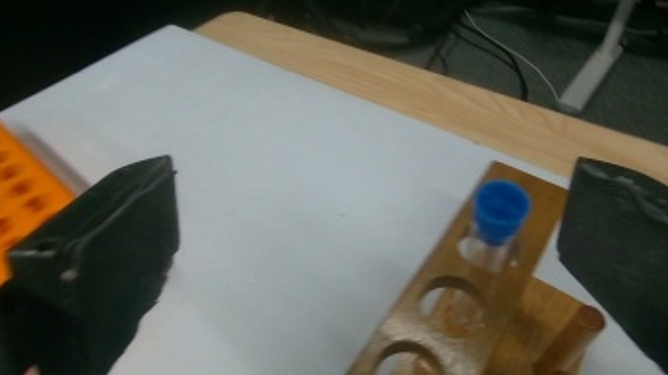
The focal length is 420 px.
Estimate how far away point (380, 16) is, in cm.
152.7
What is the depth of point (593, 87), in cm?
132.0
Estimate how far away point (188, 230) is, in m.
0.287
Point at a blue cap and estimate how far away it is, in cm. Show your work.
Position in the image: (500, 200)
Opposite edges: (502, 180), (502, 242)
Size in pixels = 242 - 180 = 62 px
Real size ≈ 2.0 cm
Distance from the camera = focal length × real size / size in pixels = 420 × 2.0 / 62 = 13.5 cm
